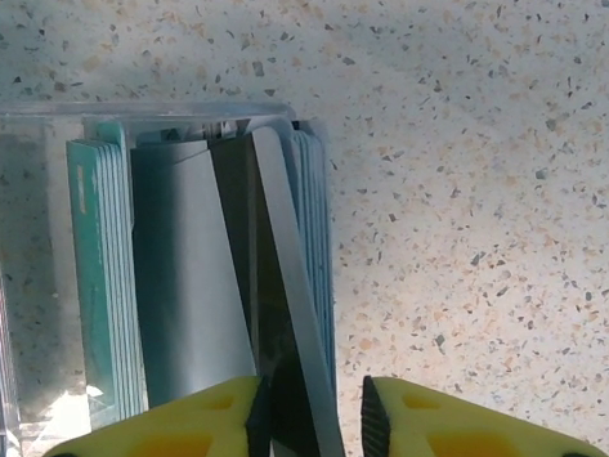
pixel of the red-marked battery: not in view
